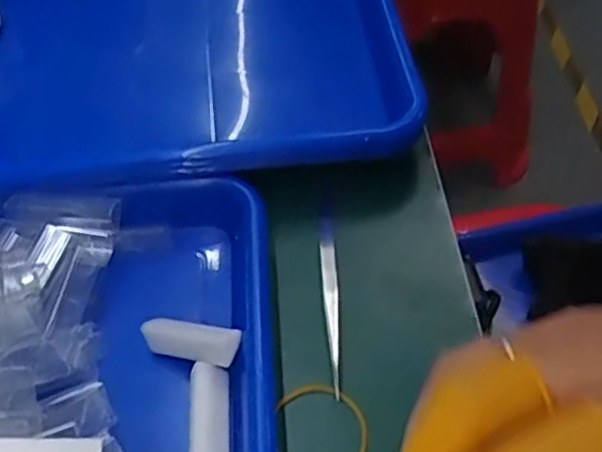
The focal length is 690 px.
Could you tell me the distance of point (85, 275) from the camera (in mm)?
357

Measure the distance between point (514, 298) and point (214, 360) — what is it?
46.3cm

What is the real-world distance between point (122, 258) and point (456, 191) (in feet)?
3.876

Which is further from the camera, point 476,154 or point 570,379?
point 476,154

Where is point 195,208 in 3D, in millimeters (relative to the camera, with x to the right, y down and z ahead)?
(-58, -10, 385)

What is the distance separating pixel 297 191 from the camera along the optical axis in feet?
1.304

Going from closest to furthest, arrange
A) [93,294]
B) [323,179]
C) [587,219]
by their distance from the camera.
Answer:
[93,294], [323,179], [587,219]

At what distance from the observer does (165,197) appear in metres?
0.384

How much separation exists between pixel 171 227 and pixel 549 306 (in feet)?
1.330

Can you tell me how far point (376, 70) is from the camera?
0.442 metres

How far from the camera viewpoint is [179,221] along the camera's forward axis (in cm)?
38.7

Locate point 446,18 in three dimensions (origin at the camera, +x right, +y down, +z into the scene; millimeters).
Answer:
(267, -382, 1272)

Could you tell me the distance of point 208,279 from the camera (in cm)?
36.9

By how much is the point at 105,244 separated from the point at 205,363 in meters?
0.094

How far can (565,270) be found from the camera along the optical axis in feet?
2.108

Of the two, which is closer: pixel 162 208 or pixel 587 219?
pixel 162 208

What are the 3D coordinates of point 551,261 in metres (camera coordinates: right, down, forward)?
(0.233, 0.033, 0.643)

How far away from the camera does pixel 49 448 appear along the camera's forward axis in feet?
0.796

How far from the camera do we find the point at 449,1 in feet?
3.941

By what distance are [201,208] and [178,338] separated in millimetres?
88

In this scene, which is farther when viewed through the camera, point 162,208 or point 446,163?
point 446,163

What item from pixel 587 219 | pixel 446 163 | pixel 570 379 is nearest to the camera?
pixel 570 379

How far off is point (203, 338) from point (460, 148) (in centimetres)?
116.5
